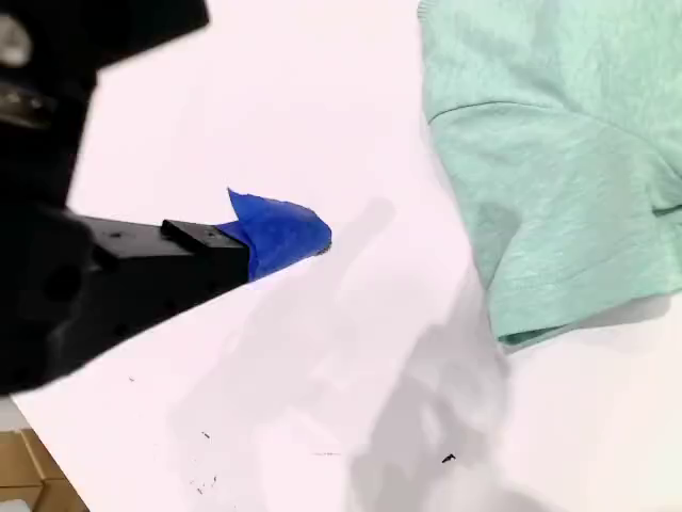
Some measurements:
<question>Quick sanity check: pixel (x=272, y=290) more than 9 cm out from the camera?</question>
<answer>Yes.</answer>
<question>Tell me the distance from the viewpoint to the sleeve @ (x=555, y=159). Give it in cm. No need to be exact. Reply in plain English.</question>
<answer>Relative to the camera, the sleeve @ (x=555, y=159) sits at a depth of 13 cm.</answer>
<question>Please give distance of the sleeve @ (x=555, y=159) from pixel (x=272, y=290). Give it in cm. No need to be exact. Reply in plain English.</question>
<answer>Pixel (x=272, y=290) lies at a distance from the sleeve @ (x=555, y=159) of about 14 cm.</answer>
<question>How far away from the viewer does pixel (x=325, y=79) sit, in cm? No need to be exact. Reply in plain English.</question>
<answer>The distance from the camera to pixel (x=325, y=79) comes out to 21 cm.</answer>
<question>Depth order question: does pixel (x=485, y=210) come after pixel (x=224, y=317) going away from the camera?</question>
<answer>No.</answer>
